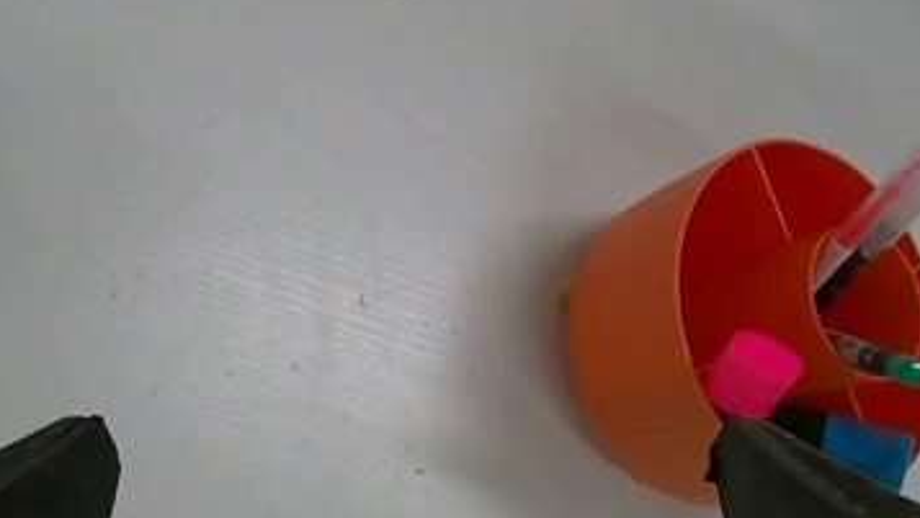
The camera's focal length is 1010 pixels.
Operator question: is the organiser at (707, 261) on the right of the gripper? Yes or no?
=> Yes.
I need to know whether the pink-capped marker is less than 5.5 in from the hand's fingertips. Yes or no?
=> No.
Measured only along the gripper's pointing direction, how far away from the fingertips is the organiser?
=> For the fingertips to be even with the organiser, the arm must advance 8.1 in.
